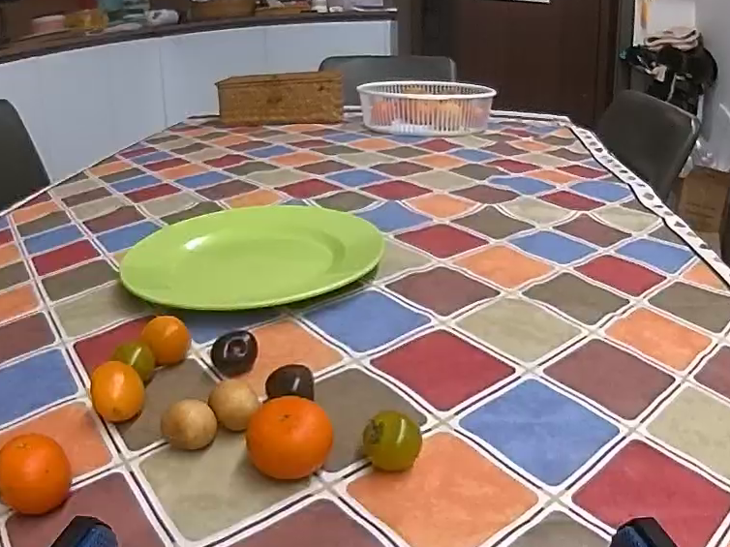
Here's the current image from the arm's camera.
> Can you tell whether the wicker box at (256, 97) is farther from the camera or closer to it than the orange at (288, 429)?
farther
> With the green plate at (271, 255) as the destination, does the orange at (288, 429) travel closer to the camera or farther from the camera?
farther
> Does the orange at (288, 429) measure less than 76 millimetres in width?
Yes
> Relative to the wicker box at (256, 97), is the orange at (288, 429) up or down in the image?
down
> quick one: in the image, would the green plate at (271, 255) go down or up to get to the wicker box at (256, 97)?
up
